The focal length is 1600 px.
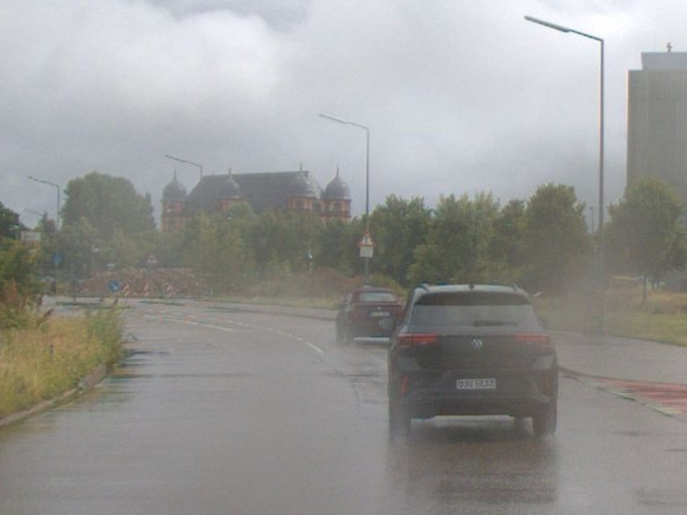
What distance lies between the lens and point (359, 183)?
76124 mm

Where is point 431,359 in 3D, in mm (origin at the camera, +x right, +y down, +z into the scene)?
(871, 964, 15864)

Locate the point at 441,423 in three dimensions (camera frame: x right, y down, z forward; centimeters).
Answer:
(98, 158, 1607)

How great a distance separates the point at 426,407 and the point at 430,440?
0.50 meters

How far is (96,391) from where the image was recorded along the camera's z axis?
28.4 meters

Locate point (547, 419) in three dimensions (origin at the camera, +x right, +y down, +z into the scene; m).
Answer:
(2.03, 1.55, 15.93)

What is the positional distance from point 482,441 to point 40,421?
8.63 metres

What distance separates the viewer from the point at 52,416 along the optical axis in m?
23.2

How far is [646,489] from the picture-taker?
52.0 feet

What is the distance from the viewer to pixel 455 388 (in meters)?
15.5

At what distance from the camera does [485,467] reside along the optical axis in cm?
1580

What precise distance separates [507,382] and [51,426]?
9.76 meters

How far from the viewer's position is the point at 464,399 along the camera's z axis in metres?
15.8

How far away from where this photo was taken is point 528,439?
15903mm

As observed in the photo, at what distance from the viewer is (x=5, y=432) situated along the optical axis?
20047 millimetres

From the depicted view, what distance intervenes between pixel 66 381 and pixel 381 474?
1021cm
